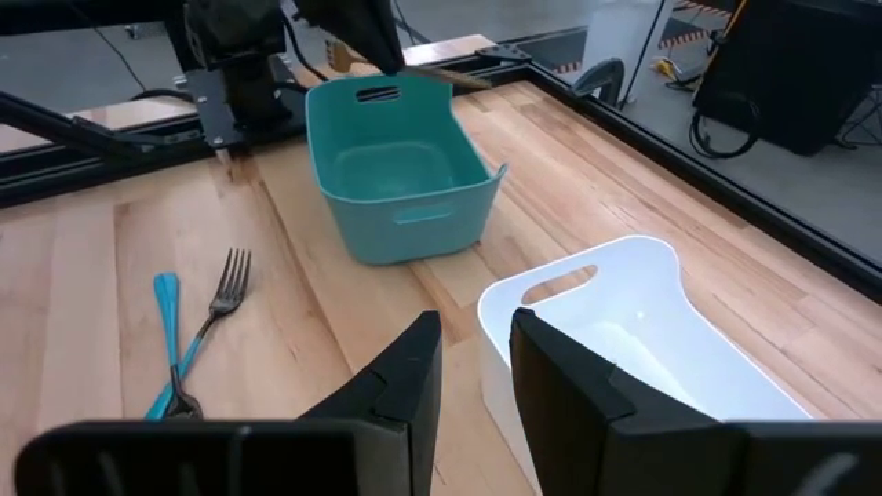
After mirroring the image left-to-right, on which side of the gripper, right or left, would the fork @ (230, 291) sit? Answer: Right
In an unaltered print of this photo, which half, left or right, should you tell a friend to check for the fork @ (230, 291)? Answer: Left
